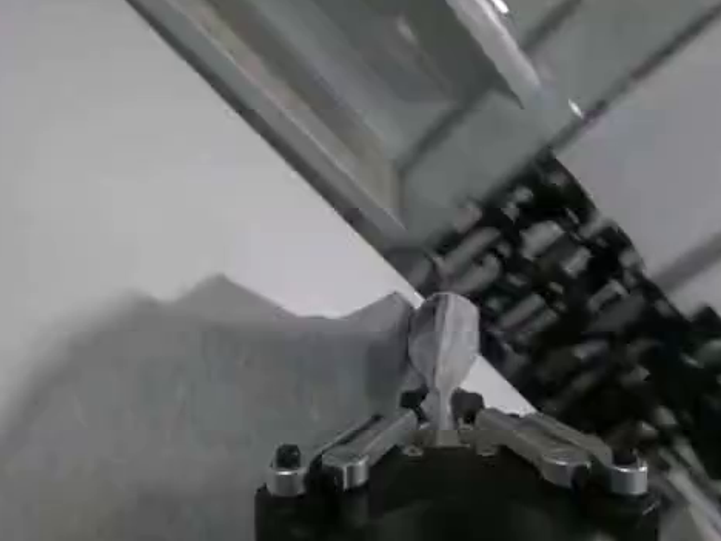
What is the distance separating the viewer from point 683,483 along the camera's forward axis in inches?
57.75

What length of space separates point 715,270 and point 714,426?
57.9 cm

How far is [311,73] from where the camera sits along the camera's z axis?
3.967ft

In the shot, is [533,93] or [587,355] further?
[587,355]

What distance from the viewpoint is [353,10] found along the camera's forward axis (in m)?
1.169

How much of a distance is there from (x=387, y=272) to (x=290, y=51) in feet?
2.542

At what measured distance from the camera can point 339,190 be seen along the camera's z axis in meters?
0.953

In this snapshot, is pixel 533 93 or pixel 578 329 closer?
pixel 533 93

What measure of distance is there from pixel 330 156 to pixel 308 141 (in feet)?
0.160

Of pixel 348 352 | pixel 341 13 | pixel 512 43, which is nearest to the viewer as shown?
pixel 348 352

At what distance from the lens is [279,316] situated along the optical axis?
41.1 cm

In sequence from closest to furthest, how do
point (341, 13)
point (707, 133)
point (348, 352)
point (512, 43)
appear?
point (348, 352) → point (512, 43) → point (341, 13) → point (707, 133)

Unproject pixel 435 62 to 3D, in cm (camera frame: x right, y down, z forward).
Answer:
(18.3, -50.4, 122.3)

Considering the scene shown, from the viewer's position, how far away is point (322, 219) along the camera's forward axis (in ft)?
1.885

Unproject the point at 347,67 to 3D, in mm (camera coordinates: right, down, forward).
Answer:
(-28, -487, 1230)

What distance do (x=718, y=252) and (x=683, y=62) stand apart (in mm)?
736

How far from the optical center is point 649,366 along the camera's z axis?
4.684 feet

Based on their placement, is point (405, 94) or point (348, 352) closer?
point (348, 352)

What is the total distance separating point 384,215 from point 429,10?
1.760 feet

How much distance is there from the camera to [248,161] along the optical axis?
536 mm

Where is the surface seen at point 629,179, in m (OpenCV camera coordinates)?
(0.889, -0.301, 1.602)

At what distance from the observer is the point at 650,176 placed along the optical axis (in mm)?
1597

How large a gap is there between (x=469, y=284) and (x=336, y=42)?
0.645 m
